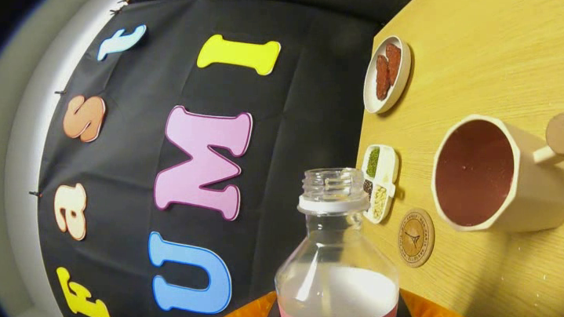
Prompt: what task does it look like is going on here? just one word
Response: pouring

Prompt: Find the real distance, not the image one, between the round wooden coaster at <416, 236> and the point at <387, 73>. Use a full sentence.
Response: The real-world distance between the round wooden coaster at <416, 236> and the point at <387, 73> is approximately 467 mm.

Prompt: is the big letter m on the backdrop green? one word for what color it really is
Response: pink

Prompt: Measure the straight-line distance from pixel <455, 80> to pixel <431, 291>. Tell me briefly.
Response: Straight-line distance, pixel <455, 80> to pixel <431, 291>: 393 mm.

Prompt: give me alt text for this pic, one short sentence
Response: a sideways view of a clear bottle by a wooden table with a mug and small dishes, in front of a black backdrop with colorful letters.

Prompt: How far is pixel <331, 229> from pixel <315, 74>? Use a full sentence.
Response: In the real scene, pixel <331, 229> and pixel <315, 74> are separated by 808 mm, point to point.

